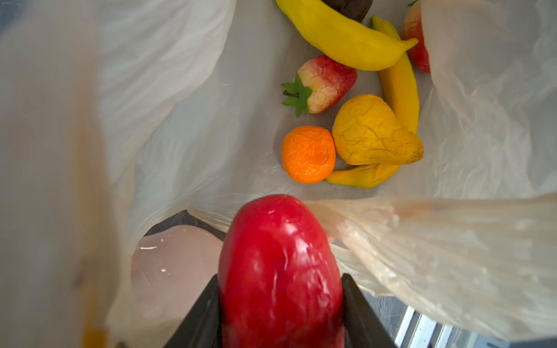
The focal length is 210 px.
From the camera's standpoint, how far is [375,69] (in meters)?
0.203

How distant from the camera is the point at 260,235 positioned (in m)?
0.074

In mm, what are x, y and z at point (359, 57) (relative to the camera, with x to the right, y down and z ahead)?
(75, -101, 191)

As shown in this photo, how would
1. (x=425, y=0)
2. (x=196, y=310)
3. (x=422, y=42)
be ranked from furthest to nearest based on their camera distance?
(x=422, y=42) > (x=425, y=0) > (x=196, y=310)

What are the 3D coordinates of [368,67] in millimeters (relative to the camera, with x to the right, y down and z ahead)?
(87, -96, 200)

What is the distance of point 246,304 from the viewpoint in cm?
6.9

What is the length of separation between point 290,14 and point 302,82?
6.5 cm

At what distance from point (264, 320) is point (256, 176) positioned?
187 millimetres

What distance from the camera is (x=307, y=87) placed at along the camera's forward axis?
0.679 feet

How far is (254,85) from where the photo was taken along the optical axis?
9.73 inches

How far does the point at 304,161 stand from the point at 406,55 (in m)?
0.154

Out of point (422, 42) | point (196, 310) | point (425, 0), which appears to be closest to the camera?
point (196, 310)

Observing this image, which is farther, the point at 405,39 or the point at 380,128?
the point at 405,39

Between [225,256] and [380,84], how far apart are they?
0.809 ft

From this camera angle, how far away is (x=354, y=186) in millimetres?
246

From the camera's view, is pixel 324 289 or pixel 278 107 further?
pixel 278 107

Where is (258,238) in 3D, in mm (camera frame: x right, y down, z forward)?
(-7, 21, 74)

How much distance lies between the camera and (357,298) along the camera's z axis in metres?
0.070

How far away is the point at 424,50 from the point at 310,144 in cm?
15.3

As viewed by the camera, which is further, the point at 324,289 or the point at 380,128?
the point at 380,128

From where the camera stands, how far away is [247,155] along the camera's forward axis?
0.248 m

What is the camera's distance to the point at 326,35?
190mm
